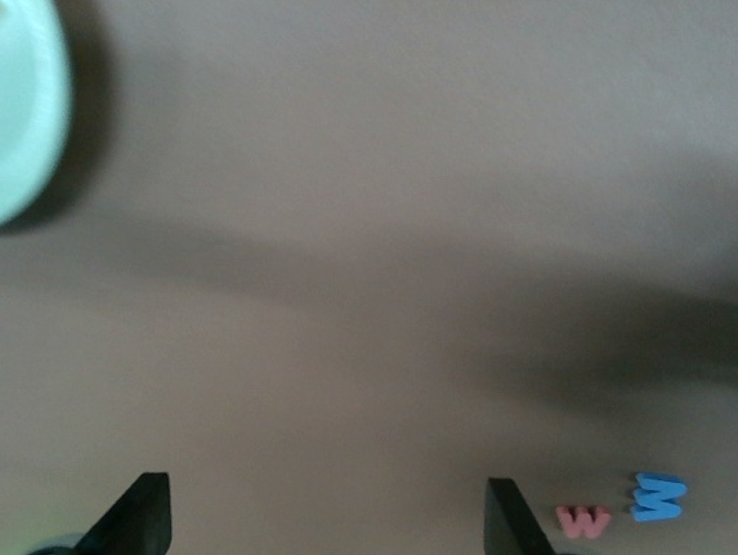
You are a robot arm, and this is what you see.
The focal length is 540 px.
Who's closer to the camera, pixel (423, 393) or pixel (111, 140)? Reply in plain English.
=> Should be pixel (111, 140).
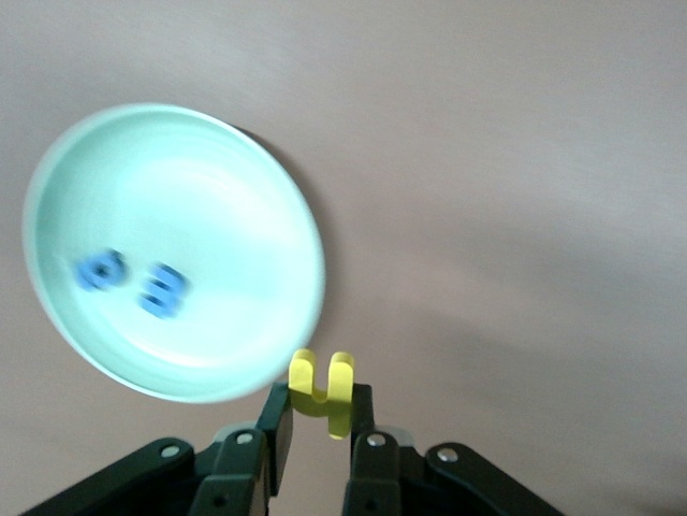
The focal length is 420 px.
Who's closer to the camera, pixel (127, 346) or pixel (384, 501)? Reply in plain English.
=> Should be pixel (384, 501).
